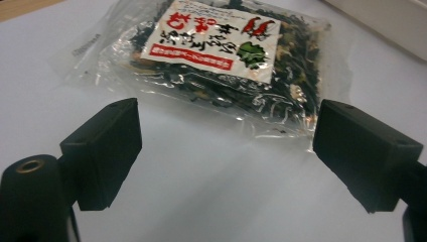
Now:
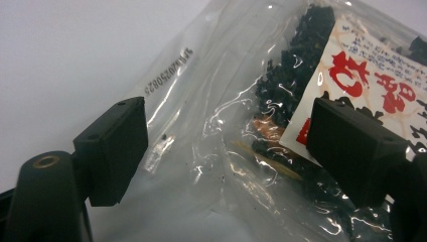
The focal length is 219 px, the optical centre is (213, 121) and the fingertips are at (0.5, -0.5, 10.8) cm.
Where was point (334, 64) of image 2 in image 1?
[170, 18]
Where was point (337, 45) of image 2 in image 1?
[174, 10]
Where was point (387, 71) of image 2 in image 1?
[202, 15]
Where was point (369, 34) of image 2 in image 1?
[195, 1]
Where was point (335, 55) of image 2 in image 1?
[172, 15]
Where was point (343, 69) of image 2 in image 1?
[175, 19]
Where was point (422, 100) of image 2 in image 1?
[220, 23]
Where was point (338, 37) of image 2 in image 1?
[175, 6]
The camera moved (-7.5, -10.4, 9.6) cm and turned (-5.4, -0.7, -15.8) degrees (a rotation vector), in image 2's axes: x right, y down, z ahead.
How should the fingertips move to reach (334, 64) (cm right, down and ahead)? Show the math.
Same point in image 1: (170, 18)
Lens distortion: small
Without the rotation = (170, 18) rotated by (5.4, 0.7, 15.8) degrees = (205, -16)
Shift in x = 205 − 334 = -129 px
Pixels from centre = 205 − 213 = -8 px
Depth = (focal length × move right − pixels from centre × move ahead) ÷ shift = (219 × (-7.5) − (-8) × 9.6) ÷ (-129) = (-1642.5 − (-76.8)) ÷ (-129) = -1565.7 ÷ (-129) = 12.1 cm
Right of the camera = (x − centre x) × depth ÷ focal length = (334 − 213) × 12.1 ÷ 219 = 6.7 cm
Down from the camera = (y − centre y) × depth ÷ focal length = (64 − 121) × 12.1 ÷ 219 = -3.1 cm
From the fingertips = (right, down, depth) − fingertips = (6.7, -3.1, 12.1) − (0.5, -0.5, 10.8) = (6.2, -2.6, 1.3) cm
Would closing now pinch that exact spot? no
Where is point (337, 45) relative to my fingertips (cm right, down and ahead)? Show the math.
Same point in image 1: (174, 10)
Lens distortion: small
Without the rotation = (174, 10) rotated by (5.4, 0.7, 15.8) degrees = (211, -24)
Shift in x = 211 − 337 = -126 px
Pixels from centre = 211 − 213 = -2 px
Depth = (focal length × move right − pixels from centre × move ahead) ÷ shift = (219 × (-7.5) − (-2) × 9.6) ÷ (-126) = (-1642.5 − (-19.2)) ÷ (-126) = -1623.3 ÷ (-126) = 12.9 cm
Right of the camera = (x − centre x) × depth ÷ focal length = (337 − 213) × 12.9 ÷ 219 = 7.3 cm
Down from the camera = (y − centre y) × depth ÷ focal length = (45 − 121) × 12.9 ÷ 219 = -4.5 cm
From the fingertips = (right, down, depth) − fingertips = (7.3, -4.5, 12.9) − (0.5, -0.5, 10.8) = (6.8, -4.0, 2.1) cm
Would closing now pinch that exact spot? no
